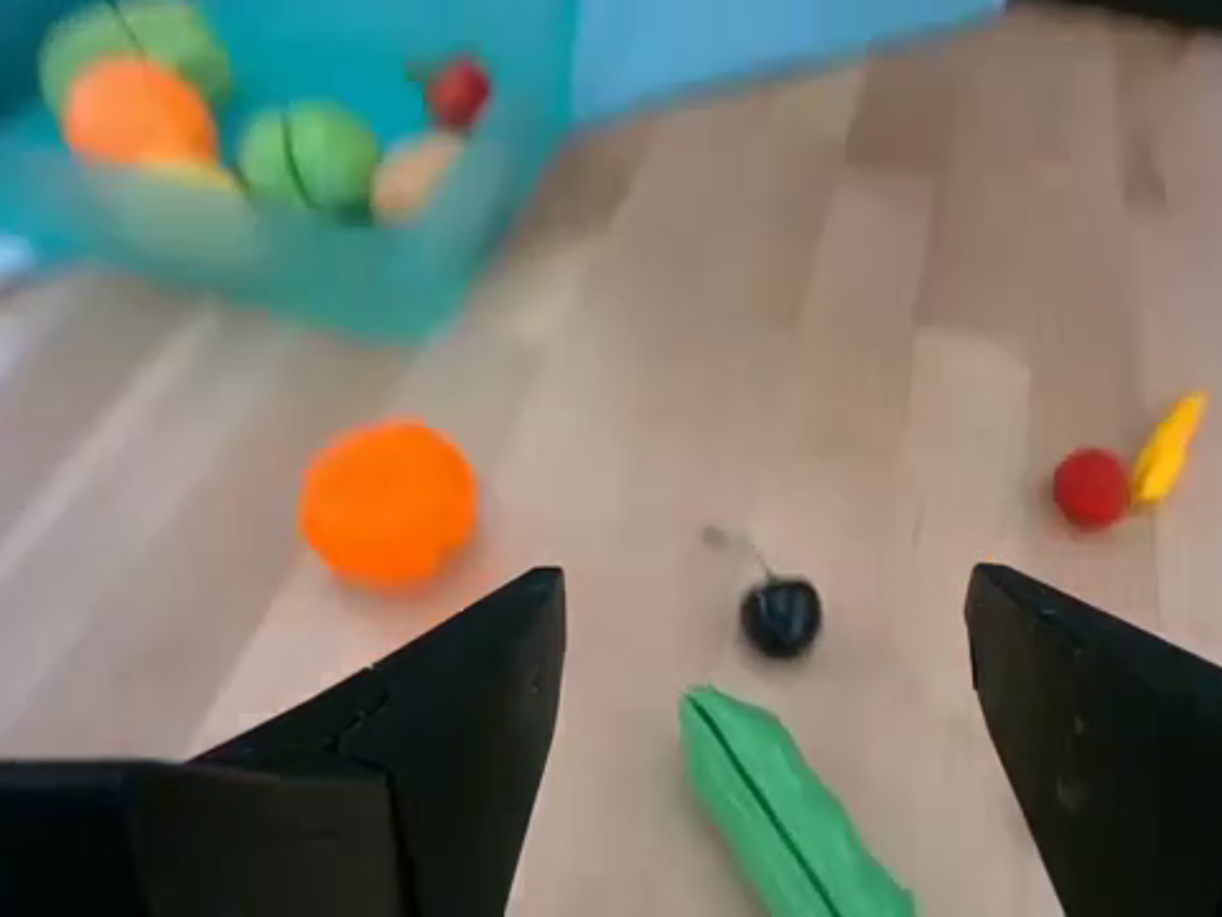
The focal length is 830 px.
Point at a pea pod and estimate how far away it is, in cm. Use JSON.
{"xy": [793, 806], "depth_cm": 20.5}
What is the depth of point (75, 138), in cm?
31.1
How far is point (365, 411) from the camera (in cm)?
29.6
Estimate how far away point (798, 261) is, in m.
0.358
